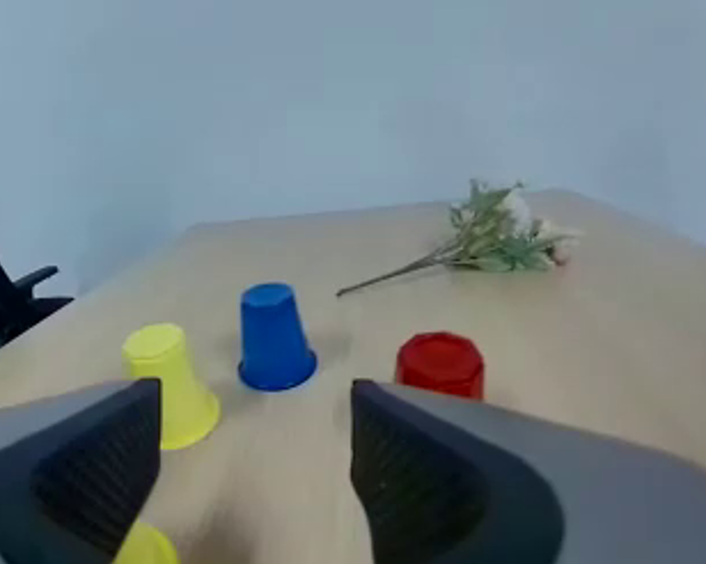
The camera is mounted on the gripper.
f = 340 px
Input: Work out how far the spot at column 475, row 386 is from the camera's viewpoint.
Output: Estimated at 7.9 inches.
Input: please estimate depth for the spot at column 351, row 287
Output: Roughly 18.2 inches.
Input: How far is the spot at column 351, row 287 from the spot at column 475, row 386?
Output: Roughly 10.9 inches.
Input: How far away from the viewer does the spot at column 475, row 335 sit?
Output: Close to 14.2 inches.
Input: Depth to the spot at column 60, row 175, please.
Output: The camera is 35.5 inches from the spot at column 60, row 175.
Input: Compute the depth of the spot at column 326, row 498 in camera coordinates.
Output: 8.2 inches from the camera.
Input: The spot at column 471, row 175 — depth?
Output: 37.2 inches, roughly.
